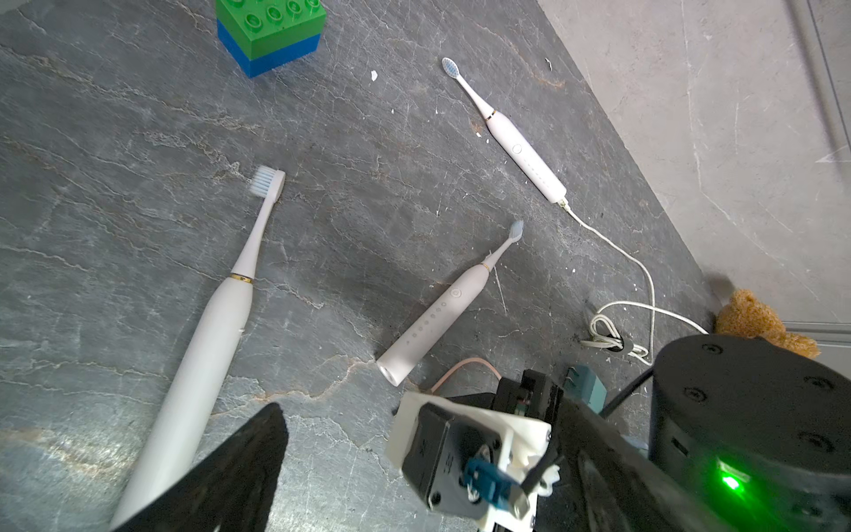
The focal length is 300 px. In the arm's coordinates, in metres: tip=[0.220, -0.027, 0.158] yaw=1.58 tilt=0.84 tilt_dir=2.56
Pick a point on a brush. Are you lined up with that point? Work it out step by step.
Brush: at (164, 462)
Spot straight below the gripper: (318, 365)
Gap right in the image ≈ -0.079 m
Gap up in the image ≈ -0.037 m
Image right, in the arm's axes = (cos(yaw), sin(yaw)) = (cos(1.58), sin(1.58)) = (-0.009, 1.000)
Image up, in the arm's axes = (-sin(yaw), cos(yaw)) = (-1.000, -0.009)
Move = gap right · image right + gap up · image up = -0.079 · (-0.009, 1.000) + (-0.037) · (-1.000, -0.009) = (0.038, -0.079) m
New position = tip + move = (0.220, -0.027) + (0.038, -0.079) = (0.258, -0.106) m
Length of the move = √(0.038² + (-0.079)²) = 0.088 m
Lined up (within 0.02 m)? 0.088 ≥ 0.02, so no
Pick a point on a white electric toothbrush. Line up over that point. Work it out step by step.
White electric toothbrush: at (423, 333)
Spot straight below the gripper: (318, 365)
Gap right in the image ≈ 0.077 m
Gap up in the image ≈ 0.019 m
Image right, in the arm's axes = (cos(yaw), sin(yaw)) = (cos(1.58), sin(1.58)) = (-0.009, 1.000)
Image up, in the arm's axes = (-sin(yaw), cos(yaw)) = (-1.000, -0.009)
Move = gap right · image right + gap up · image up = 0.077 · (-0.009, 1.000) + 0.019 · (-1.000, -0.009) = (-0.020, 0.077) m
New position = tip + move = (0.220, -0.027) + (-0.020, 0.077) = (0.200, 0.050) m
Length of the move = √((-0.020)² + 0.077²) = 0.080 m
Lined up to begin with (within 0.02 m)? 0.080 ≥ 0.02, so no
